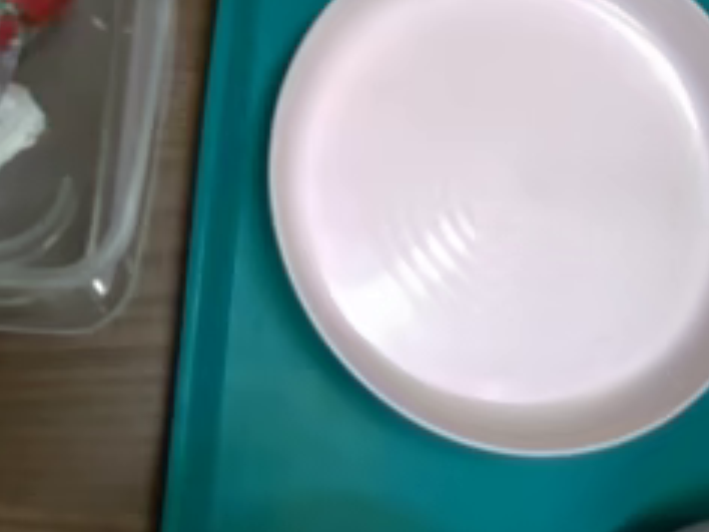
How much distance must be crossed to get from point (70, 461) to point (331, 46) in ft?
0.542

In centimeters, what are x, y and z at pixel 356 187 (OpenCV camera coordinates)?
(0.0, -2.7, 34.3)

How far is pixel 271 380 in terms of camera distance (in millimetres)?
332

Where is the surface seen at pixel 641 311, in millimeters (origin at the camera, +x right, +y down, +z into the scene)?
(103, 17, 363)

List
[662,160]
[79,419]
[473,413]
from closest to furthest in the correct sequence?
[79,419], [473,413], [662,160]

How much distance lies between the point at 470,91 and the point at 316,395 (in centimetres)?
12.3

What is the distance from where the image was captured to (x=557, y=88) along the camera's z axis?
367 millimetres

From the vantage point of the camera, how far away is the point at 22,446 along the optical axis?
1.021 feet

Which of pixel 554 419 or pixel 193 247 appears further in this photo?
pixel 554 419

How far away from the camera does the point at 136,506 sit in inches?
12.51

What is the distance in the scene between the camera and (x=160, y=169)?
0.332 m

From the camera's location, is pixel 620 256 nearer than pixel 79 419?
No

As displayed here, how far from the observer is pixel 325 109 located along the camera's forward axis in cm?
34.0

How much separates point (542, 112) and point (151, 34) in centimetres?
17.4

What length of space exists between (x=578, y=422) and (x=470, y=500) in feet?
0.153

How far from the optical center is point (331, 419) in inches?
13.21

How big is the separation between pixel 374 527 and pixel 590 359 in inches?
3.86

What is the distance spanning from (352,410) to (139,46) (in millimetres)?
154

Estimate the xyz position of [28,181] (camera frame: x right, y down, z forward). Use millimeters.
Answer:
(-108, -28, 316)

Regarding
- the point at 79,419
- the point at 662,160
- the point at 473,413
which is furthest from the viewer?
the point at 662,160

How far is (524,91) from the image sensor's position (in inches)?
14.33

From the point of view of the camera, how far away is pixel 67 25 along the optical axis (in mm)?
327

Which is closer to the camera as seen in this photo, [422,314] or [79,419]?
[79,419]
